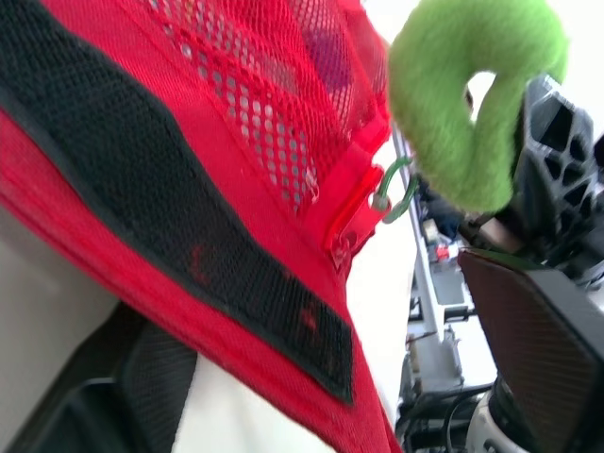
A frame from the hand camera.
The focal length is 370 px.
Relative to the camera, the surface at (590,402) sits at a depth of 5.7 cm.
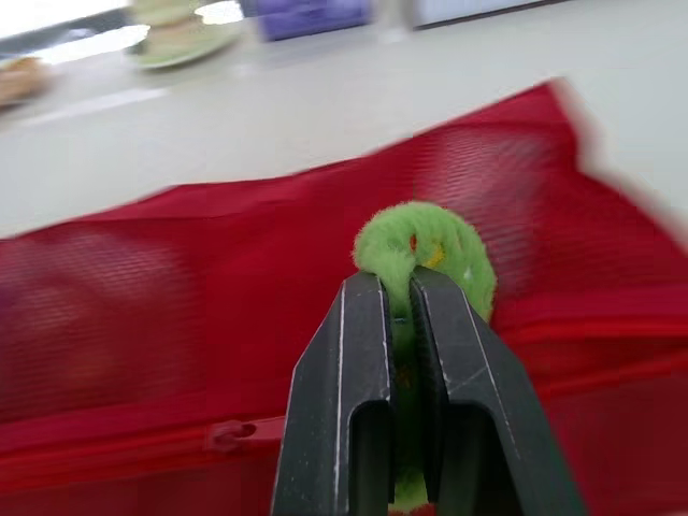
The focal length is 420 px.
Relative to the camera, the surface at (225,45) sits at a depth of 44.6 cm.
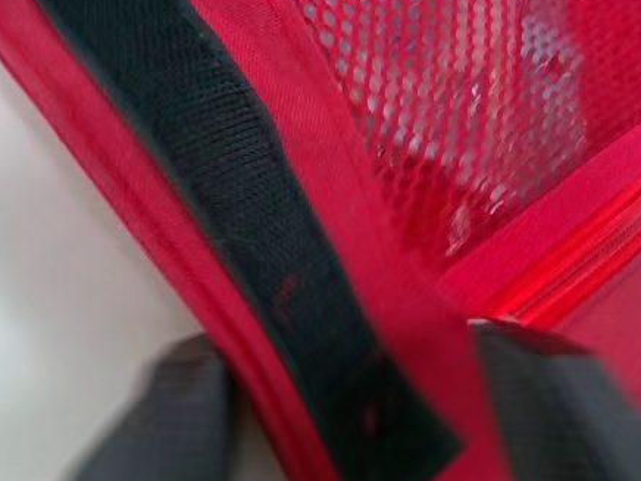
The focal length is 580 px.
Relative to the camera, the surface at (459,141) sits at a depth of 11.9 cm.
